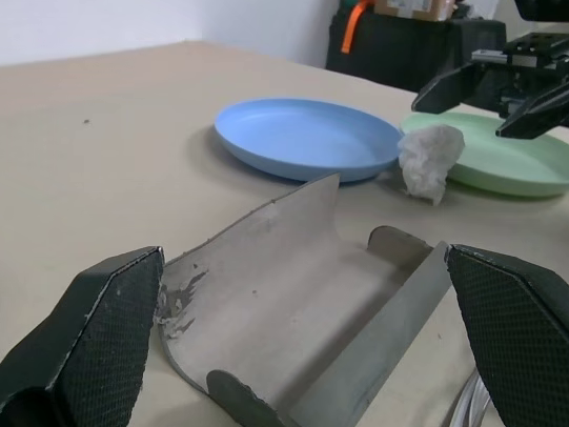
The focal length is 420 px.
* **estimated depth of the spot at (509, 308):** 7.7 centimeters
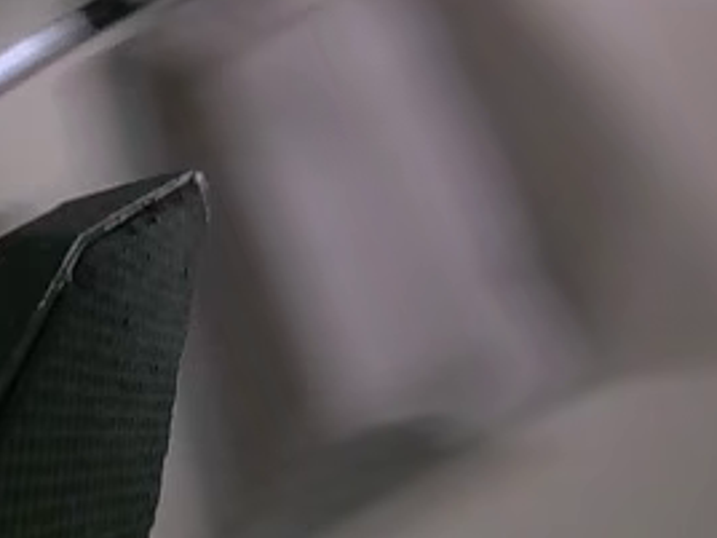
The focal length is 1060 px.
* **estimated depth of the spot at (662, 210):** 24.1 centimeters
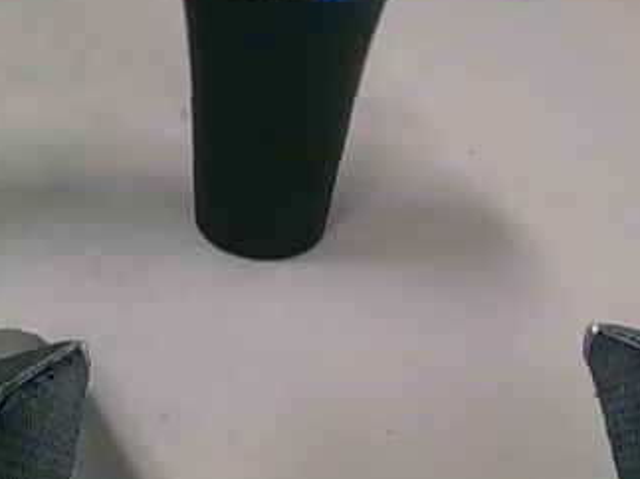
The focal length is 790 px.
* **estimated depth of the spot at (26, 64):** 43.9 centimeters
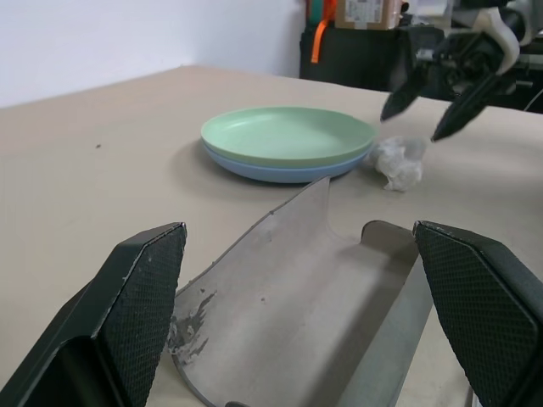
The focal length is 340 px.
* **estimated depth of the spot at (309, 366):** 17.5 centimeters
